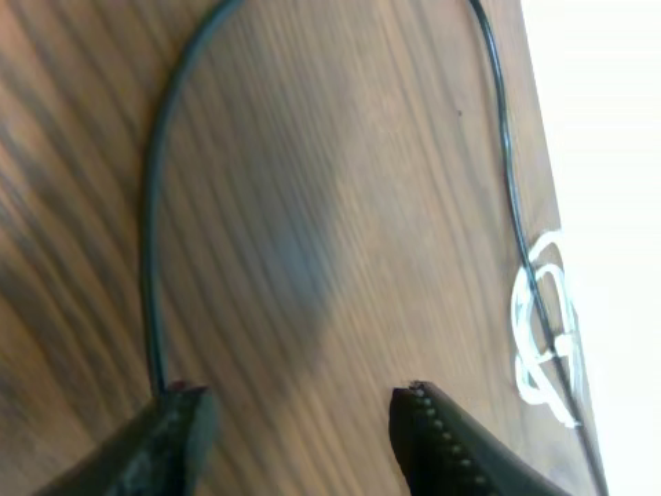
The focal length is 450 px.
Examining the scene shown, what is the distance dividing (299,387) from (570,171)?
0.283 m

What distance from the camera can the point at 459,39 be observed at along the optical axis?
25.7 cm

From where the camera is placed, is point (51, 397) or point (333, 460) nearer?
point (51, 397)

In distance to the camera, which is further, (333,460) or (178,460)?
(333,460)

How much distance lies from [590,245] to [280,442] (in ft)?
1.011

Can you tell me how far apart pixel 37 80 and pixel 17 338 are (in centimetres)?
6.5

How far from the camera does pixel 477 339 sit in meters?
0.275

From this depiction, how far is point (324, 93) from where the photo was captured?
0.594ft

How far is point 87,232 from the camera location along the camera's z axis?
0.116 m

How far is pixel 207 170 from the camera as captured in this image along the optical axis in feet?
0.469

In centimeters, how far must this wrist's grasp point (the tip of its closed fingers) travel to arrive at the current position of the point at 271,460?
8.3

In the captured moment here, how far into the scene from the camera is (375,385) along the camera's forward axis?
0.206m

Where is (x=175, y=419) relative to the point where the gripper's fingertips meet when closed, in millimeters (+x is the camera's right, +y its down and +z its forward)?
(-19, -5, -22)

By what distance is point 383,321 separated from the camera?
21.0 cm

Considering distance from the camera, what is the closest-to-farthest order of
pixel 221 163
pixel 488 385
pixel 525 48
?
pixel 221 163, pixel 488 385, pixel 525 48

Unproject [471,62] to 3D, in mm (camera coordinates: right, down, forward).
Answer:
(82, -108, 266)

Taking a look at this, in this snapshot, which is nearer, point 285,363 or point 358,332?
point 285,363

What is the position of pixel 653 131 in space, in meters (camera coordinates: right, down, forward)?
(0.211, -0.076, 0.304)

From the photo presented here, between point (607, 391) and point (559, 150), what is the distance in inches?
8.98

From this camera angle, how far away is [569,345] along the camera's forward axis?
1.260 ft

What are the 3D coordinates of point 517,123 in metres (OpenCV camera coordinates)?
(0.126, -0.085, 0.311)

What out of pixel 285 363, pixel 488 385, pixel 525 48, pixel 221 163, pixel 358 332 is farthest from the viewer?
pixel 525 48

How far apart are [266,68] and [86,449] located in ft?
0.440

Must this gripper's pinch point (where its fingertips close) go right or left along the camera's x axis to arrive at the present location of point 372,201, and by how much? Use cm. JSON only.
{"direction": "right", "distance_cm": 2.5}

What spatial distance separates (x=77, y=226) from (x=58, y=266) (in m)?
0.011

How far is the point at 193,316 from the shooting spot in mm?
140

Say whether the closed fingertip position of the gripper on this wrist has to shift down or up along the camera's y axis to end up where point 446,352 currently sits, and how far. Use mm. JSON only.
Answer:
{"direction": "down", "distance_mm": 23}
